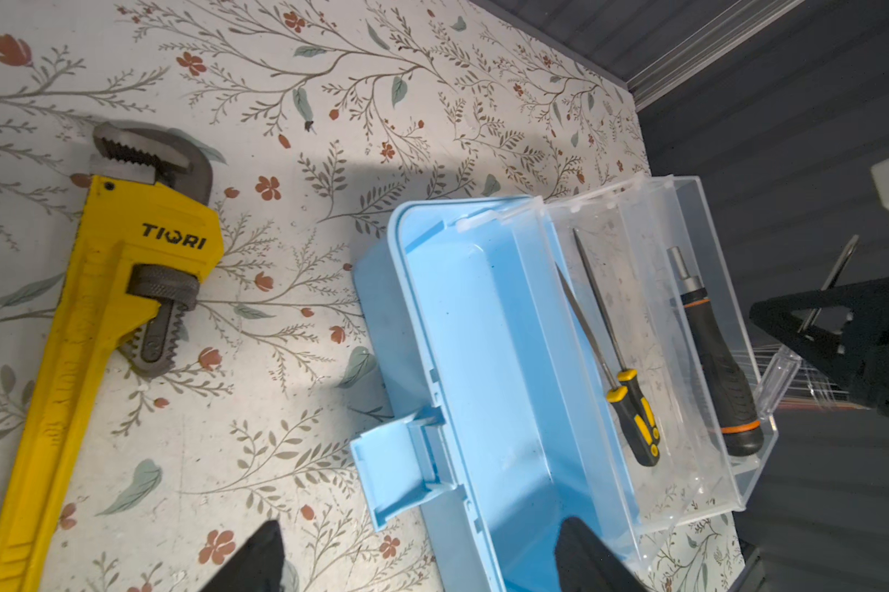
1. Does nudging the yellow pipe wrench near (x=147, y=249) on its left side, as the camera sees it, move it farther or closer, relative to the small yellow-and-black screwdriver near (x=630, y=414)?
closer
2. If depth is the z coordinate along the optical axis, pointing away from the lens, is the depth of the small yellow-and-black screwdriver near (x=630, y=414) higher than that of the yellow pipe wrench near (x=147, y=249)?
yes
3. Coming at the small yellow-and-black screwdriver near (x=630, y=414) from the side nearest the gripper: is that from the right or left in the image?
left
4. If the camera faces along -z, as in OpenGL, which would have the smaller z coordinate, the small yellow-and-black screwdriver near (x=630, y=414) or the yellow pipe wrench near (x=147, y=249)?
the small yellow-and-black screwdriver
